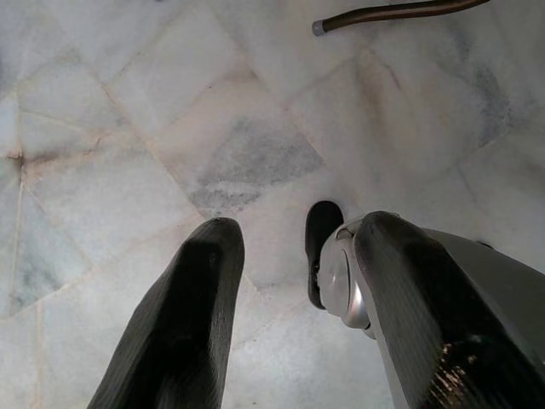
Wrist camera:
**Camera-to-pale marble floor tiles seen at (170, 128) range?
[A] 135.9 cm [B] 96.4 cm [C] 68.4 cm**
[C] 68.4 cm

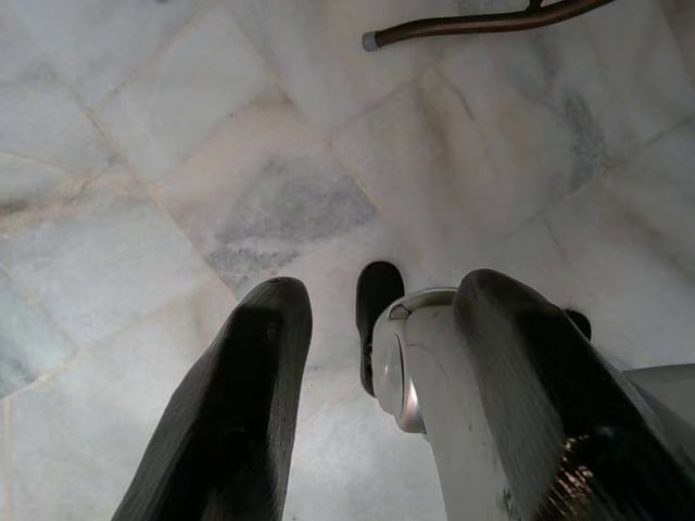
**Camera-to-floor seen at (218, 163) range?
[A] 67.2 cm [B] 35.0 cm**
[A] 67.2 cm

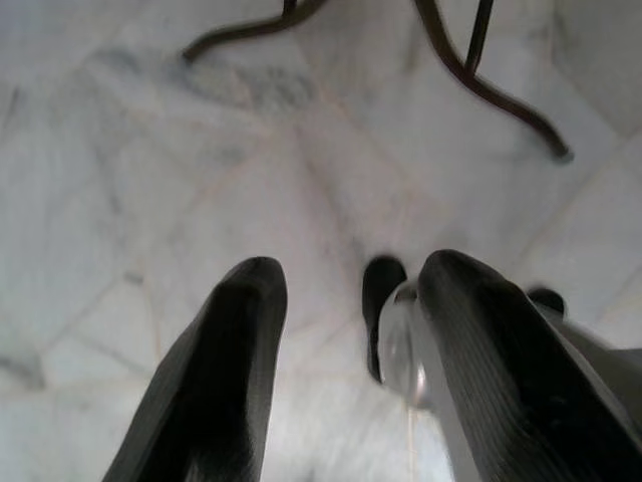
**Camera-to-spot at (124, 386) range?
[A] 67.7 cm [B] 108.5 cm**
[A] 67.7 cm

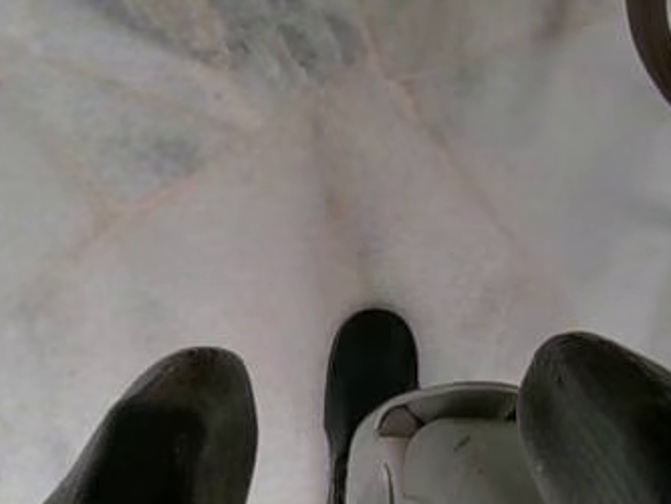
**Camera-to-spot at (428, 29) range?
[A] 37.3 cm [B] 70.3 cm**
[B] 70.3 cm

